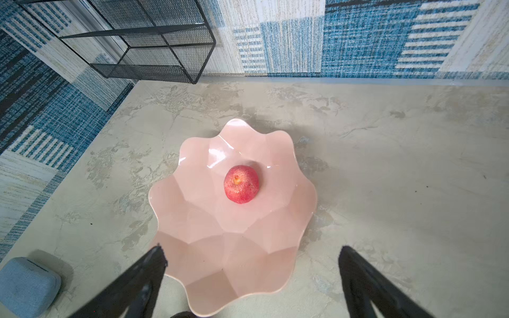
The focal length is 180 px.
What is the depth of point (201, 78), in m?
0.519
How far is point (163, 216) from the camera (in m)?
0.283
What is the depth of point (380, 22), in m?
0.308
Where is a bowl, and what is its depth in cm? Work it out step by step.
Location: (230, 244)
Edges: (199, 137), (267, 293)
Size in pixels = sqrt((267 - 199)**2 + (293 - 137)**2) = 170 px
Real size ~ 24.2 cm
Depth = focal length * real size / size in pixels = 180 * 24.2 / 170 = 25.6 cm
